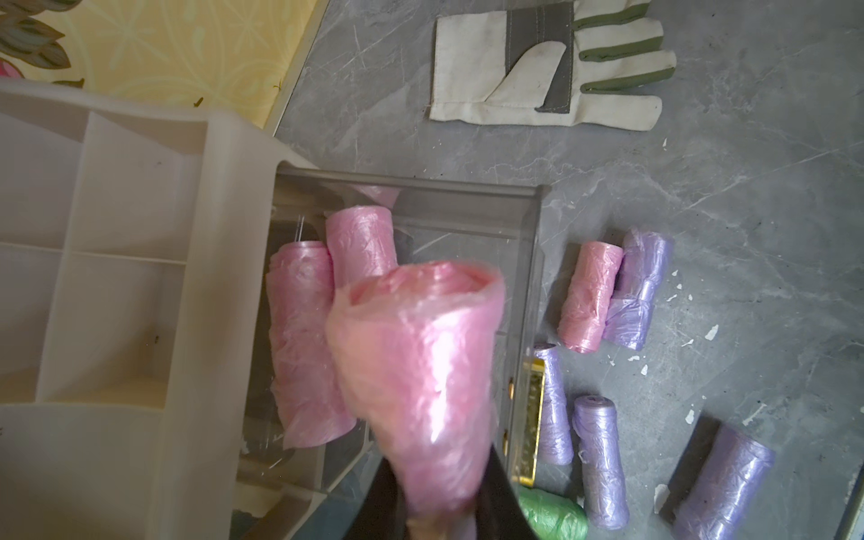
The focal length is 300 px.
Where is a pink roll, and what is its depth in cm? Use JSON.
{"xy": [580, 327], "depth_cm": 28.8}
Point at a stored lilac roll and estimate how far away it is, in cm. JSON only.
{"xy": [739, 464], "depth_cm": 25.5}
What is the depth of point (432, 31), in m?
0.38
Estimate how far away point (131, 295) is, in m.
0.13
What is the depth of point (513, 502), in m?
0.06
